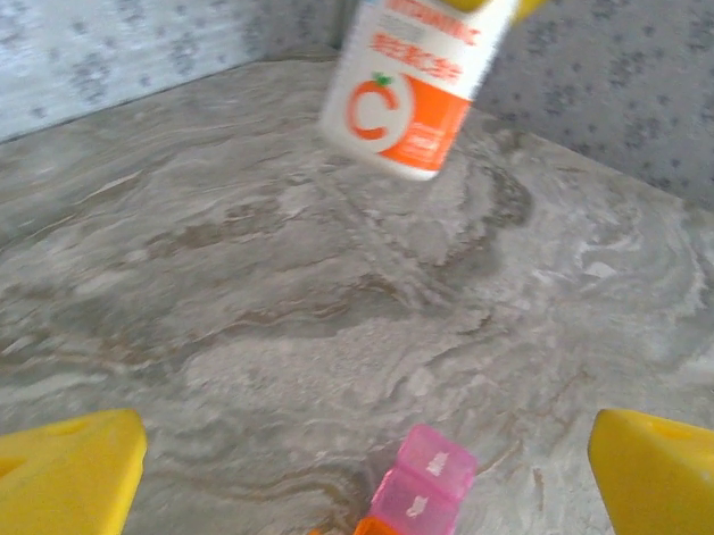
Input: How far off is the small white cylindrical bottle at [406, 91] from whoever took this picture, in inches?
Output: 5.0
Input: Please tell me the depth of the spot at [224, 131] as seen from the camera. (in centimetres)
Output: 47.4
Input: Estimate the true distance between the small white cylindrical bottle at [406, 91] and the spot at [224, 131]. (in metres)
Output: 0.392
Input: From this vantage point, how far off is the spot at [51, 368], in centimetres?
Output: 26.1
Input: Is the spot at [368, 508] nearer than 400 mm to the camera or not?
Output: Yes.
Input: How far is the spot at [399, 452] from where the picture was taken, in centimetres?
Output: 23.9
